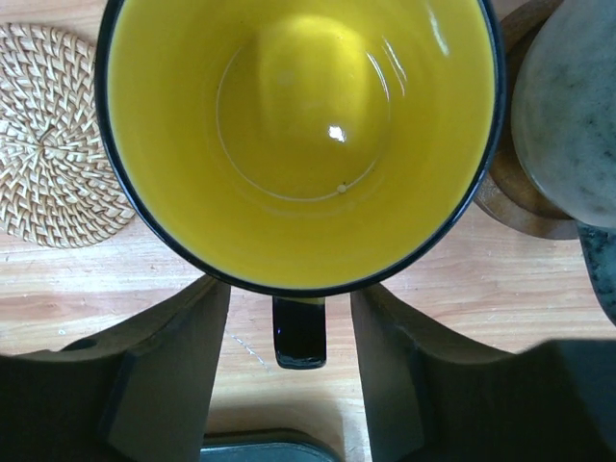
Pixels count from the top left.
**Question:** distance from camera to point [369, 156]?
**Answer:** approximately 5.9 inches

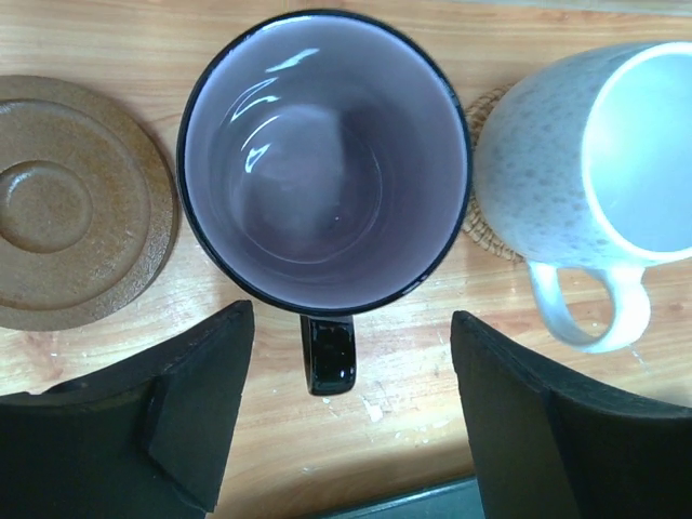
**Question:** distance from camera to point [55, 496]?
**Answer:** approximately 2.3 inches

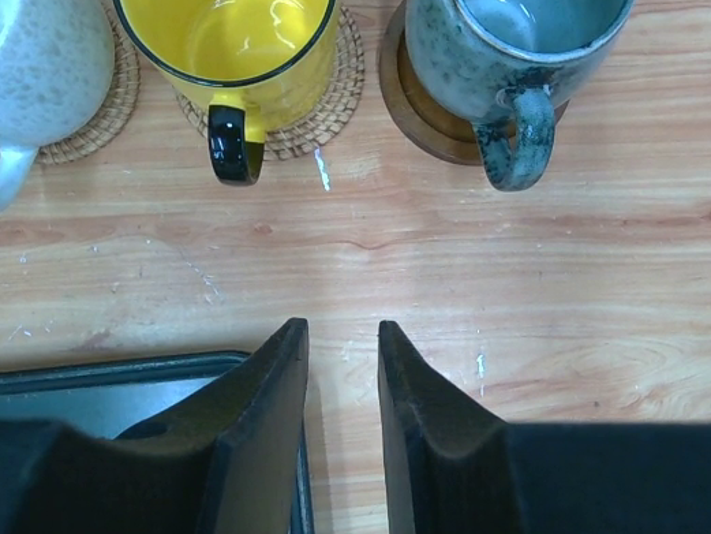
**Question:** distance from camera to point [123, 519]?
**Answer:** approximately 1.8 inches

